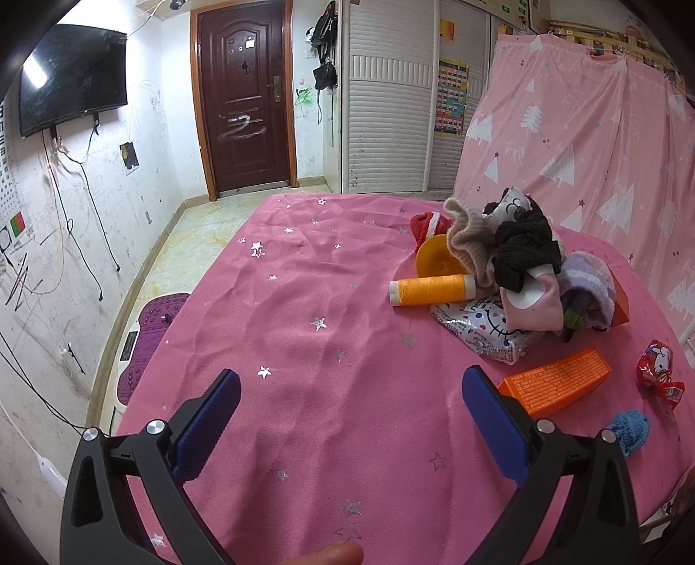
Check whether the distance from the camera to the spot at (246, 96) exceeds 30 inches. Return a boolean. True
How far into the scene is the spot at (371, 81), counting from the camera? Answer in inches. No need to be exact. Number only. 57
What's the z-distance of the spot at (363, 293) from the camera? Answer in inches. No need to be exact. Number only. 7
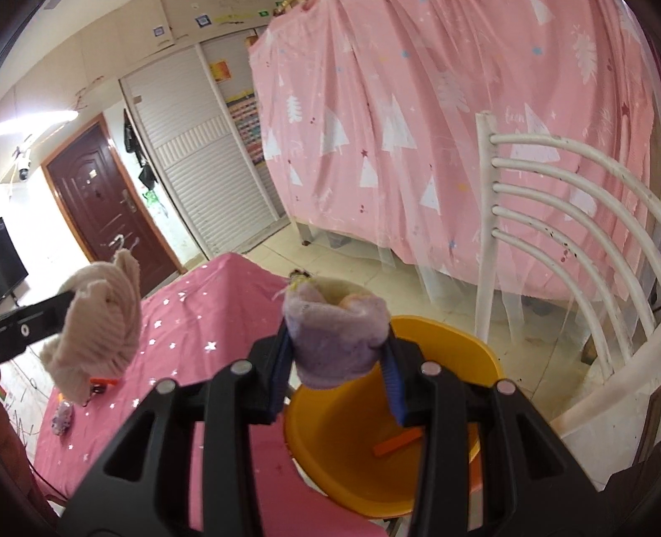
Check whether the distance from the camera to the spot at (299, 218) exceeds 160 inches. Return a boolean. False
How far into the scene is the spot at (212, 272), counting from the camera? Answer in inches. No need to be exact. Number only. 14
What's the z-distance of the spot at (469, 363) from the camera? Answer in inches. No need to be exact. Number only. 10
